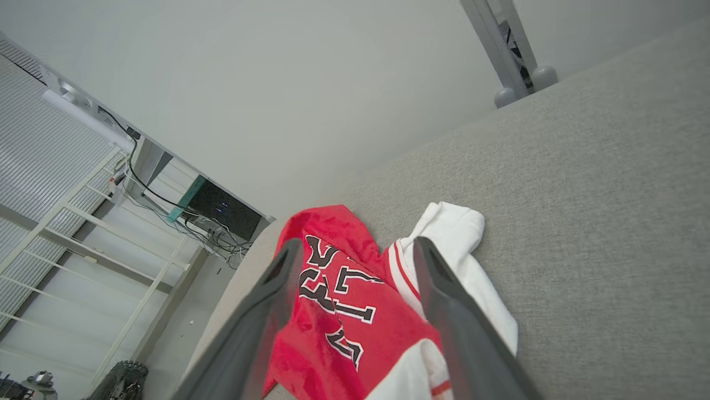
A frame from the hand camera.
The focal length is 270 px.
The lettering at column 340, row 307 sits 0.24 m from the camera.
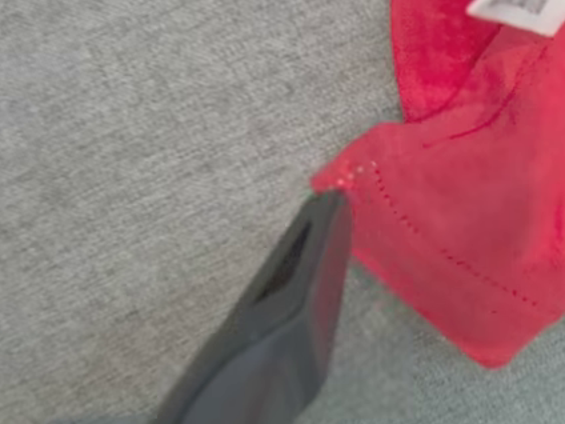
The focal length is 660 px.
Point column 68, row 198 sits 0.15 m from the camera.
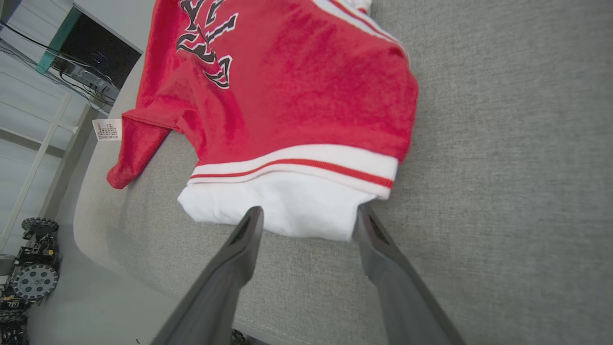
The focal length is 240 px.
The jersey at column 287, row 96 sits 0.13 m from the camera.
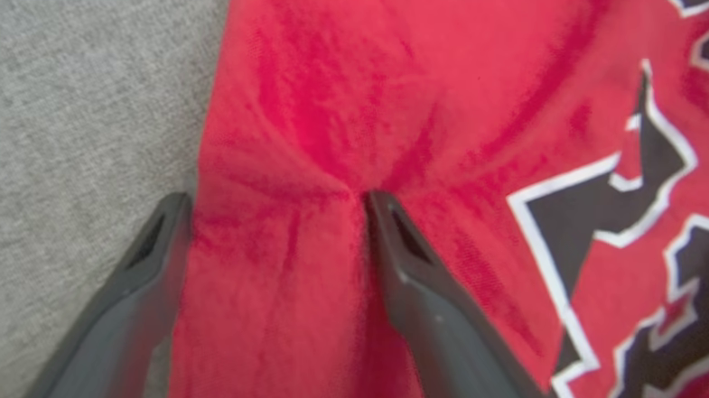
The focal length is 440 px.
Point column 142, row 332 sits 0.07 m from the camera.
